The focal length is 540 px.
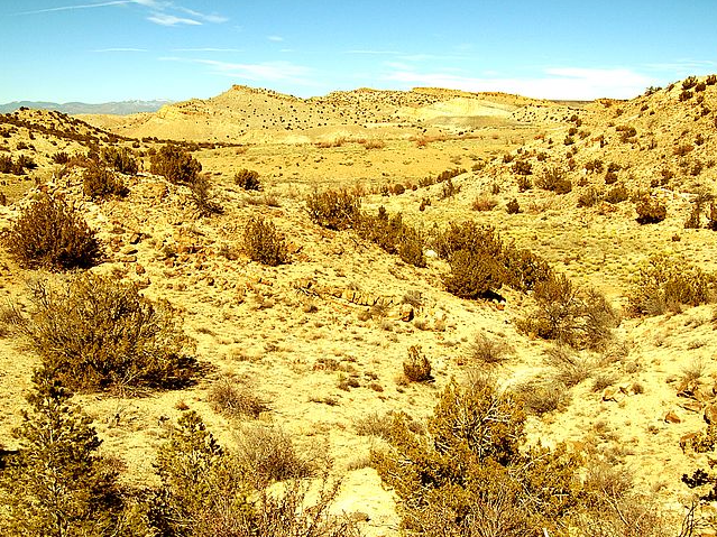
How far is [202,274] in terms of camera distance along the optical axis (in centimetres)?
1327

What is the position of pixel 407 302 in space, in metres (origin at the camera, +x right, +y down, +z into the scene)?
(1.22, 0.85, 13.51)

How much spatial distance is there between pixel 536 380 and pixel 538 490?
200 inches

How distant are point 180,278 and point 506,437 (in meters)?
9.62

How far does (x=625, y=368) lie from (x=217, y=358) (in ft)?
24.0

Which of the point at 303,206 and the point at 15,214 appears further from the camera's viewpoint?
the point at 303,206

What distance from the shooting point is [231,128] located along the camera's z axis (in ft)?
227

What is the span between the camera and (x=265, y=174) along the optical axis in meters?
32.8

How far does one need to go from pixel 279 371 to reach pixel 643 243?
46.5 ft

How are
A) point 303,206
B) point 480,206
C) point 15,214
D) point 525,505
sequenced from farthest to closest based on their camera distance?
point 480,206 > point 303,206 > point 15,214 > point 525,505

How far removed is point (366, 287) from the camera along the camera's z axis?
13.9 metres

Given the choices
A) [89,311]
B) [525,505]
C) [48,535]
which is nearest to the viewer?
[48,535]

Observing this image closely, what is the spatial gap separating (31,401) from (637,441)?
7.28 m

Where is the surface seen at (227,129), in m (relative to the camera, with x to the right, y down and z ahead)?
(-16.74, -17.60, 68.62)

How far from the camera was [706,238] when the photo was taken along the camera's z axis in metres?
17.7

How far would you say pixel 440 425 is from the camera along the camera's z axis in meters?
5.65

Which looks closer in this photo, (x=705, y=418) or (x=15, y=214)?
(x=705, y=418)

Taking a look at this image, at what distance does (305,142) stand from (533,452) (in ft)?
161

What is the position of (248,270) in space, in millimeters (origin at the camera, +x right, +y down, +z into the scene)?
(-2796, 63, 13504)

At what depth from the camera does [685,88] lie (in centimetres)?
2843

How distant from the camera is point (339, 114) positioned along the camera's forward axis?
80.9 meters

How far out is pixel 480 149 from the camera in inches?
1662

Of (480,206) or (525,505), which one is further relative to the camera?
(480,206)
